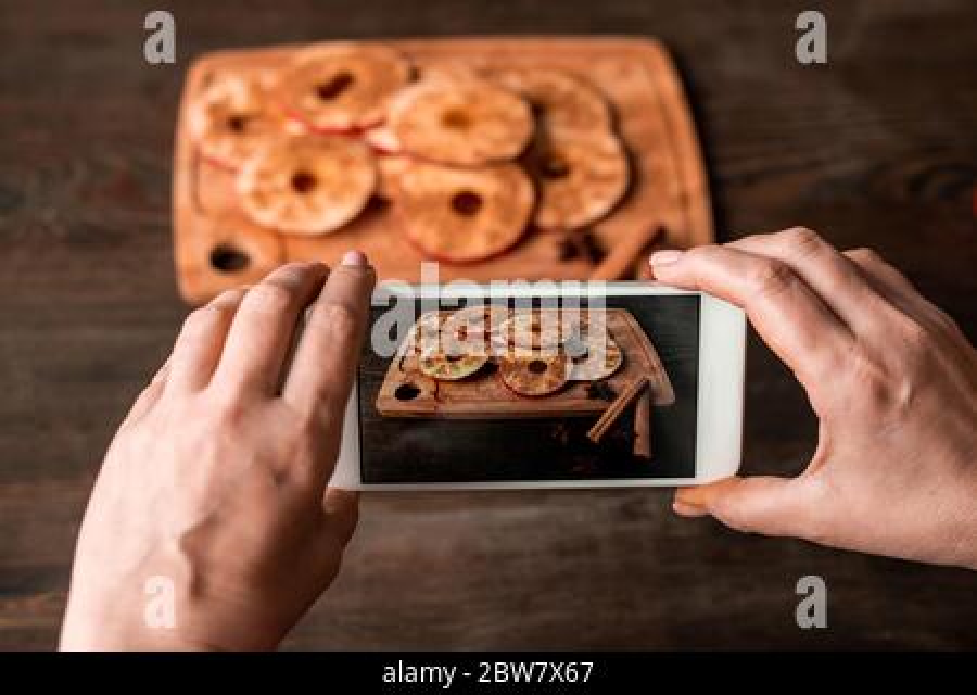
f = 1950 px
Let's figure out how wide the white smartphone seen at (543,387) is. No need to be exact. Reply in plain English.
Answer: I'd say 8 centimeters.
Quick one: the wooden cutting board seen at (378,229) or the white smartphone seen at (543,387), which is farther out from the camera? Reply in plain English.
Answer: I'd go with the wooden cutting board.
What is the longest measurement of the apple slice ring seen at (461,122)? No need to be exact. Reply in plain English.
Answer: Around 7 centimeters long.
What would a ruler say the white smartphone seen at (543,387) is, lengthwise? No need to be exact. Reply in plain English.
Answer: 14 centimeters or so.
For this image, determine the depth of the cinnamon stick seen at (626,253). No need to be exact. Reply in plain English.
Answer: Roughly 89 centimeters.
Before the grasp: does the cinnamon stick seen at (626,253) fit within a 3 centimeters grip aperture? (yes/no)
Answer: Yes.
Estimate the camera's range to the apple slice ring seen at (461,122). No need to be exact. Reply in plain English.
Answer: The depth is 92 centimeters.
